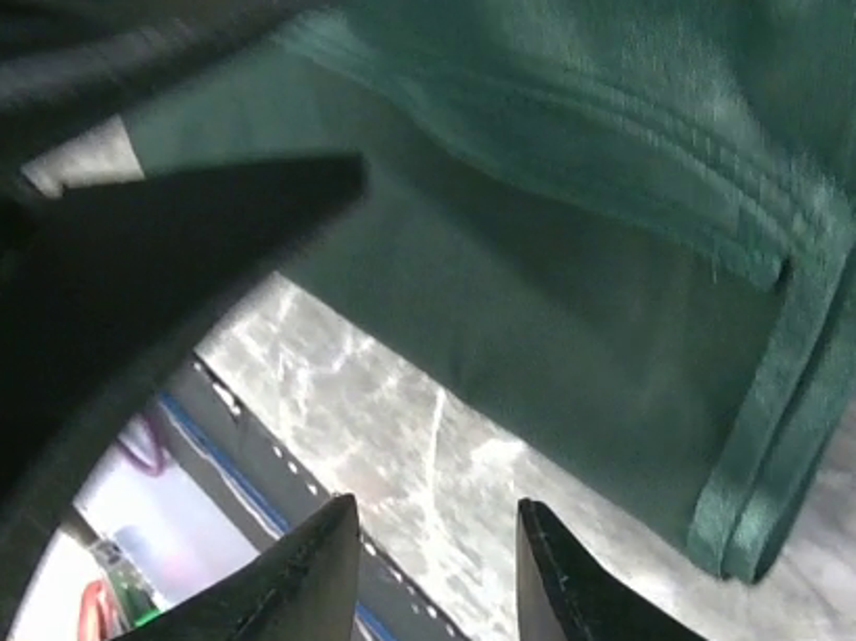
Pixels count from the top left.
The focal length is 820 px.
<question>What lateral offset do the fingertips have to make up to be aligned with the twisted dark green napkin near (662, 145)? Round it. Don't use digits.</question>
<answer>Right by four centimetres.</answer>
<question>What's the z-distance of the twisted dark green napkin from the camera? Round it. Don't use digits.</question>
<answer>Fourteen centimetres.</answer>
